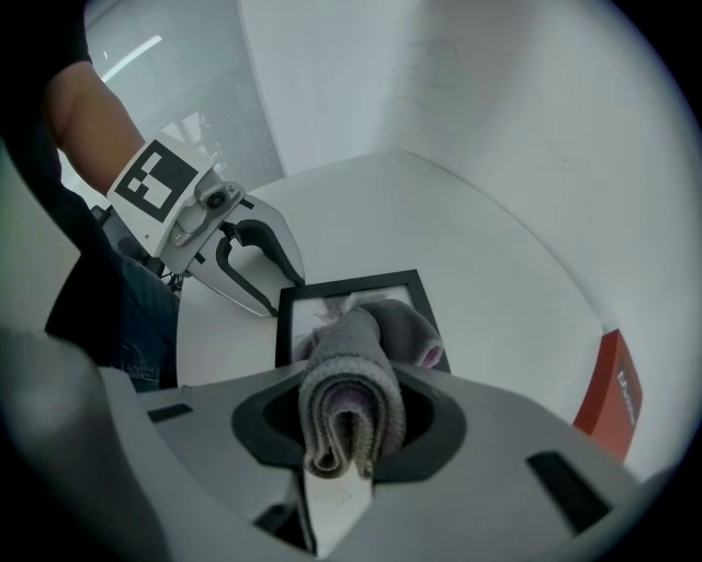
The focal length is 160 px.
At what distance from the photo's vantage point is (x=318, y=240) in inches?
9.13

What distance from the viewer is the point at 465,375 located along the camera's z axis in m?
0.127

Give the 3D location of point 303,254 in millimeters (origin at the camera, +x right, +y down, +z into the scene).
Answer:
(-67, -33, 221)

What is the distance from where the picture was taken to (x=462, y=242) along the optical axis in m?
0.210

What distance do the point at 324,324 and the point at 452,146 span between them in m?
0.450

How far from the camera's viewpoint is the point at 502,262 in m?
0.186

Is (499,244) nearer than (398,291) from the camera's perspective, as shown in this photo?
No

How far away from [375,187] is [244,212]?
245mm

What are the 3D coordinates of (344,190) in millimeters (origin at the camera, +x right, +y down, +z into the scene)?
(-14, -171, 299)

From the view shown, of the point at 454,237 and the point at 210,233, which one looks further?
the point at 454,237

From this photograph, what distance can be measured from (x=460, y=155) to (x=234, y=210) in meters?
0.439

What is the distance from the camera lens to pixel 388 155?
1.297ft

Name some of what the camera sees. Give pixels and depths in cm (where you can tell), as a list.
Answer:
- red book (609, 384)
- folded grey cloth (351, 380): 6.0 cm

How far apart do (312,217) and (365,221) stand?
9.0 centimetres

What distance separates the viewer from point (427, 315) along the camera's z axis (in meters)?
0.153

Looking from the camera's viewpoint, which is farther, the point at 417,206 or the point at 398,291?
the point at 417,206

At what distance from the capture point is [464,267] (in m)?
0.188

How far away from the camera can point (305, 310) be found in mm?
171
